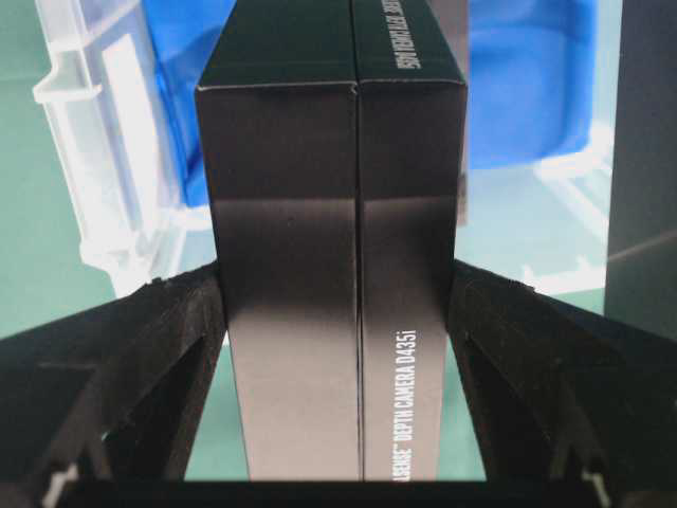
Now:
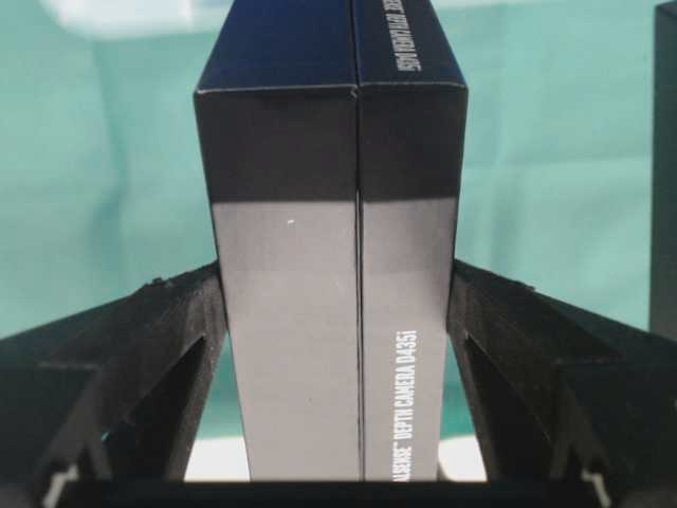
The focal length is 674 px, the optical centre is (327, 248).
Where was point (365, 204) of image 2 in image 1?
moved
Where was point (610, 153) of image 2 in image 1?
hidden
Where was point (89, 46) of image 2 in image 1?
hidden
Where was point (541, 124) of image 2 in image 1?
hidden
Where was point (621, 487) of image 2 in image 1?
on the gripper
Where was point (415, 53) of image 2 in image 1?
moved
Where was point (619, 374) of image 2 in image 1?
on the gripper
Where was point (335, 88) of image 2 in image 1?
moved
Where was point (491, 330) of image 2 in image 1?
on the gripper
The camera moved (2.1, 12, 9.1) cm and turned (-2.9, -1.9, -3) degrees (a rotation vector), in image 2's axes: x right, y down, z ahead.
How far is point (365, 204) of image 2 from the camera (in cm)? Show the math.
In image 1: it moved, so can't triangulate
Depth by eye ≈ 14.0 cm
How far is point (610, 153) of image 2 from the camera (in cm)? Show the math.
In image 1: hidden, so can't triangulate
Depth by eye ≈ 46.7 cm
